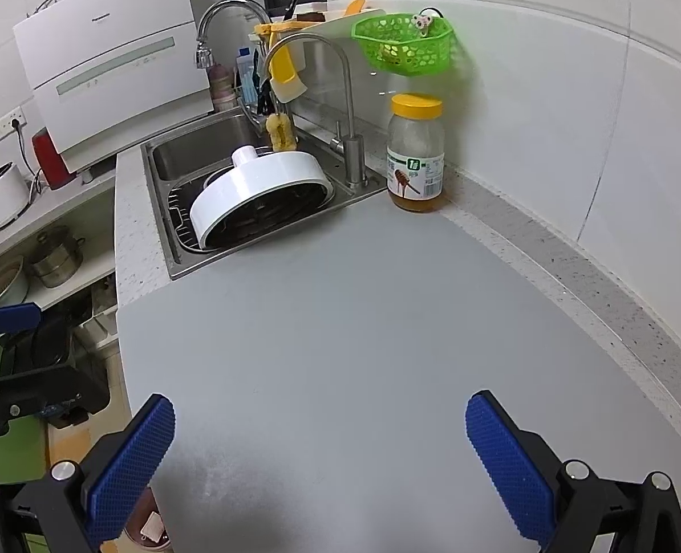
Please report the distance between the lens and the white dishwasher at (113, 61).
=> 734 mm
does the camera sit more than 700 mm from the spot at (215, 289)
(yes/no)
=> no
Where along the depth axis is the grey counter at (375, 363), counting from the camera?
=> 354 mm
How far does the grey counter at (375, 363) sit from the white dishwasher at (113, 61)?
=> 1090 mm
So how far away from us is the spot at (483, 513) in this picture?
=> 233 mm
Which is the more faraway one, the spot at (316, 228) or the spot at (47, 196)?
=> the spot at (47, 196)
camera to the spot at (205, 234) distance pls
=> 475 mm
